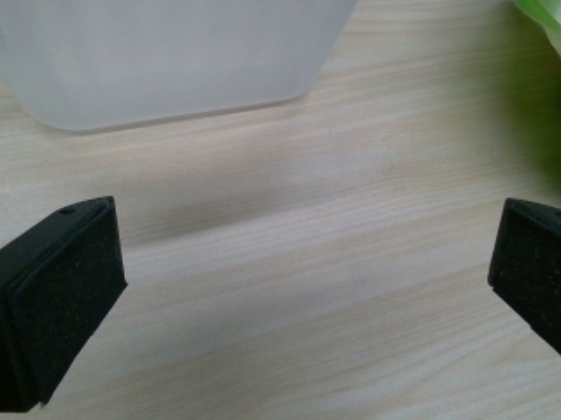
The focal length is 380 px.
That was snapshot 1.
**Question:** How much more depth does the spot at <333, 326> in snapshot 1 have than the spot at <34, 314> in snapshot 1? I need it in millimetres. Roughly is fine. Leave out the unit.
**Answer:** 89

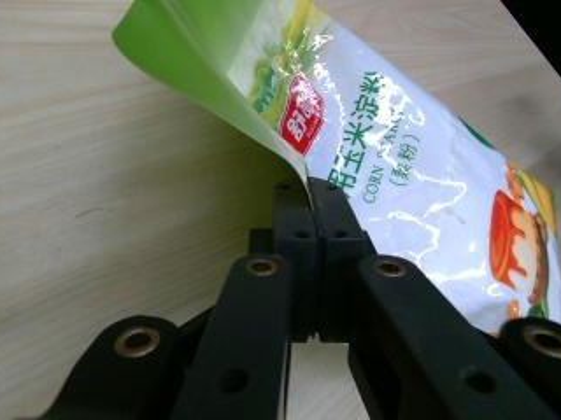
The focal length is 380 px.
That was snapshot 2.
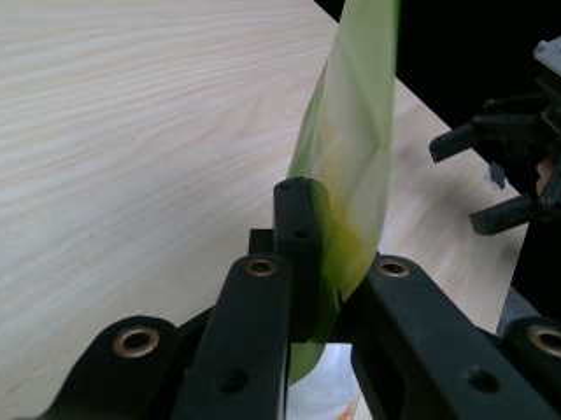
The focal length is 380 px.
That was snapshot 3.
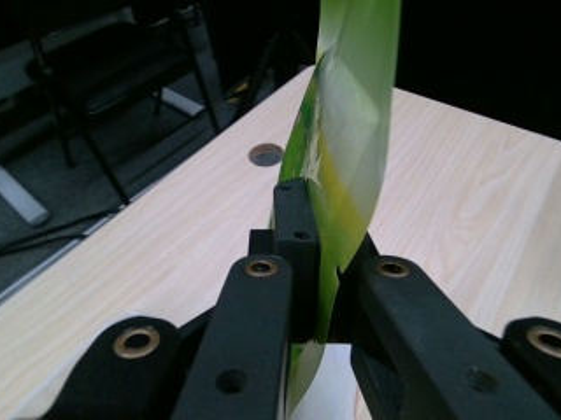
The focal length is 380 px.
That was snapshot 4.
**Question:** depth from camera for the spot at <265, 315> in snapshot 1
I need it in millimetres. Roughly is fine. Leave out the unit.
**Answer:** 146

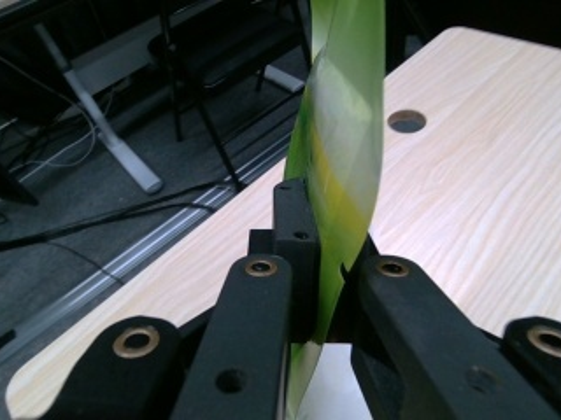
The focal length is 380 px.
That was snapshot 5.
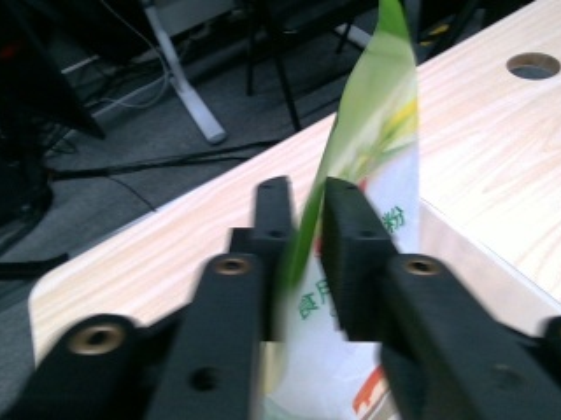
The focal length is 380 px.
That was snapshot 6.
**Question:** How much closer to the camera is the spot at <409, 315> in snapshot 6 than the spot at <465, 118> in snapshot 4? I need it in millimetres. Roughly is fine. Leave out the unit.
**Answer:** 506

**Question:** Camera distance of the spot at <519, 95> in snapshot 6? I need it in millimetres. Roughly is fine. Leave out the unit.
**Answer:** 380

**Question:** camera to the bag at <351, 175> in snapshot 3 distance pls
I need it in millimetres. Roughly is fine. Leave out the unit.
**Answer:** 80

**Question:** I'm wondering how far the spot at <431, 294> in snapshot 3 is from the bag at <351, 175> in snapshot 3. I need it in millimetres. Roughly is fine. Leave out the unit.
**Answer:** 28

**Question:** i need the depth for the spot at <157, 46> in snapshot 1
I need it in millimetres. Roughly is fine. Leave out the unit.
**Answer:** 126

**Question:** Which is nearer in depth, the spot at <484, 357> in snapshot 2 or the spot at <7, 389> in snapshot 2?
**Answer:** spot at <484, 357> in snapshot 2

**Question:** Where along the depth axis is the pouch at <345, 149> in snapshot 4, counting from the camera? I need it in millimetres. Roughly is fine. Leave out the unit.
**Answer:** 82

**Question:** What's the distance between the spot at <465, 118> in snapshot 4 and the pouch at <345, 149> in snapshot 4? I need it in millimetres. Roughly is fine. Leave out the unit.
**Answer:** 570

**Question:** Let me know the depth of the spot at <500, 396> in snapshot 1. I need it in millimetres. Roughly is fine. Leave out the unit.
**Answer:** 152

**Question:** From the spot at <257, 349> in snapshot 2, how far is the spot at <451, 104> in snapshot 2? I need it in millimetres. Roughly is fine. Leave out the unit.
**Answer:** 274

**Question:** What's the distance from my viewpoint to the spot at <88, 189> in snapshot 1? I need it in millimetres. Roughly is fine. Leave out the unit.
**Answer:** 151

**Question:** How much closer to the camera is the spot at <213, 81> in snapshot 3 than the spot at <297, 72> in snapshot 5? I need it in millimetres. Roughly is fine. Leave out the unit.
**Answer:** 1410

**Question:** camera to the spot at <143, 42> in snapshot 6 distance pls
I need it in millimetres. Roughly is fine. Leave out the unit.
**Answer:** 1715

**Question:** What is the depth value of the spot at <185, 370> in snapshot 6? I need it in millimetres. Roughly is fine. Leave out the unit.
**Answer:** 52

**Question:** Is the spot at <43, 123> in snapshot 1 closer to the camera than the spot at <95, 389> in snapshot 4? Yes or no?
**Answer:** No.

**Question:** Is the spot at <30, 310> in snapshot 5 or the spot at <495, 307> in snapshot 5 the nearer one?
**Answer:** spot at <495, 307> in snapshot 5

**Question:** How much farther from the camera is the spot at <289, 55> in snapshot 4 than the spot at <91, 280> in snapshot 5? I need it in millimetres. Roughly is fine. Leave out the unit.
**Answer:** 319

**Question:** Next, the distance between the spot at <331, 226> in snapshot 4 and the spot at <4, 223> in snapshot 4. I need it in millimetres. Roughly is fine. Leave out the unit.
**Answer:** 1563

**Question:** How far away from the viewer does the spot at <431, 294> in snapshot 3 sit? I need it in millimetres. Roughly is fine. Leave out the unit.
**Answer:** 69

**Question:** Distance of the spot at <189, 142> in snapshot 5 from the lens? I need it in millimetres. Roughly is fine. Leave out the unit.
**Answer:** 1576

